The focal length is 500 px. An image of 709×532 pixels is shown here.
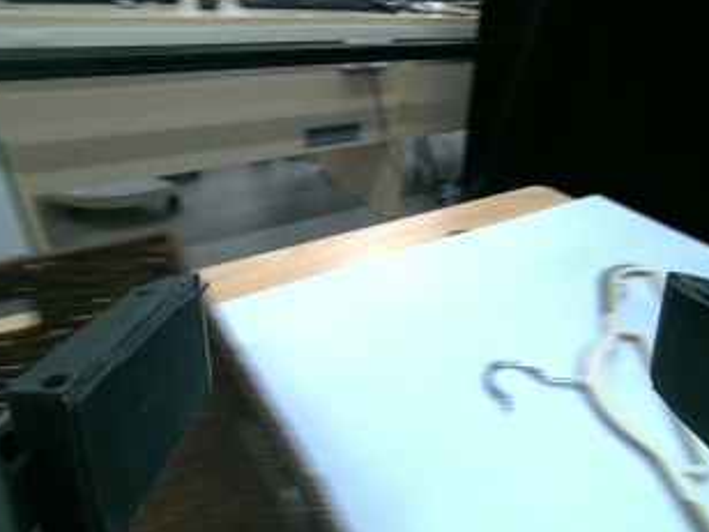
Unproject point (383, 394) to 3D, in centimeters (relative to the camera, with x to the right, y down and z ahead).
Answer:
(2.3, 10.0, 38.8)

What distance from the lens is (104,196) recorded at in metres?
1.775

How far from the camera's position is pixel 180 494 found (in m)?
0.309

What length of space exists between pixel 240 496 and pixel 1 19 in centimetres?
122.2

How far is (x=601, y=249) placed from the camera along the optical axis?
1.955ft

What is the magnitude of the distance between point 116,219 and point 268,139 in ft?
2.300

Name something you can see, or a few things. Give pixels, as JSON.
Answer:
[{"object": "table hanger", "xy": [627, 369]}]

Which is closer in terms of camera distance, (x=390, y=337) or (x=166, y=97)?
(x=390, y=337)

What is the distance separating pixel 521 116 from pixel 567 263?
1.053 meters

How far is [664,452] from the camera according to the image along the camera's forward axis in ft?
1.132

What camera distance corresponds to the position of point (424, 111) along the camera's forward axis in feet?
5.894

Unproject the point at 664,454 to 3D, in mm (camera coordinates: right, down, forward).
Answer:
(220, 134, 342)

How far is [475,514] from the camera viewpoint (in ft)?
1.003

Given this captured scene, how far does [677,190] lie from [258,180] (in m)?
1.625

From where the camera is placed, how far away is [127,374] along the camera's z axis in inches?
2.78

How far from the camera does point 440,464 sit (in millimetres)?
337

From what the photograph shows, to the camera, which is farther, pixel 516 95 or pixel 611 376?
pixel 516 95

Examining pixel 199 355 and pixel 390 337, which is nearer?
pixel 199 355
